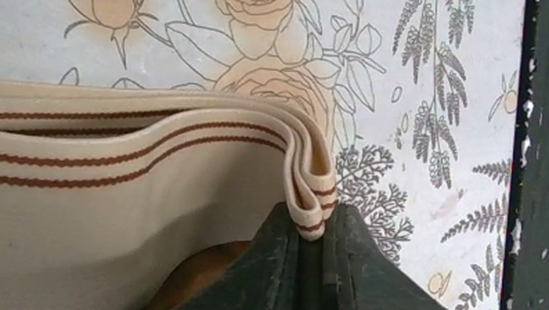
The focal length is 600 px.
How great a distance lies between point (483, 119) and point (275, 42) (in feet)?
0.30

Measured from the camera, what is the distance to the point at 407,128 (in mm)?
192

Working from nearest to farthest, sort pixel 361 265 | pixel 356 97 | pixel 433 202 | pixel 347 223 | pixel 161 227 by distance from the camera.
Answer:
1. pixel 361 265
2. pixel 347 223
3. pixel 161 227
4. pixel 356 97
5. pixel 433 202

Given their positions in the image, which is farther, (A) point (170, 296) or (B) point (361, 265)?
(A) point (170, 296)

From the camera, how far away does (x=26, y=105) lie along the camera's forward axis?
0.434 feet

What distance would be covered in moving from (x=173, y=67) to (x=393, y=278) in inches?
3.24

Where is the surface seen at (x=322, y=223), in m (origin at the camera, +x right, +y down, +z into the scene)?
(0.010, 0.014, 0.123)

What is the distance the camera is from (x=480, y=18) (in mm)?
201

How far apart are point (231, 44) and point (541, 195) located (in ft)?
0.49

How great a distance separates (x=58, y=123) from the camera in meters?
0.14

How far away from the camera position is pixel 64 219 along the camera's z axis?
13.9 cm

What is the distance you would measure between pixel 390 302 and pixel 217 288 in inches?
1.00

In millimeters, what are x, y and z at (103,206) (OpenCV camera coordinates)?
(-39, 12, 142)

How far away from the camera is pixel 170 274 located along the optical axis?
15.6 cm

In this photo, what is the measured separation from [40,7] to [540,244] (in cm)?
20.5

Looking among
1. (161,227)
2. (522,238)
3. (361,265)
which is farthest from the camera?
(522,238)

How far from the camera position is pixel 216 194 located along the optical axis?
0.15 metres

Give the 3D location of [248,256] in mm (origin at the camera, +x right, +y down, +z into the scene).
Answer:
(-4, 17, 103)

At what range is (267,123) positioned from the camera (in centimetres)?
14.4

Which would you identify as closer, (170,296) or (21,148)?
(21,148)

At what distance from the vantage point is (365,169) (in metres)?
0.19

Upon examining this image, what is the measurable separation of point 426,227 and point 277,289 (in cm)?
12.6
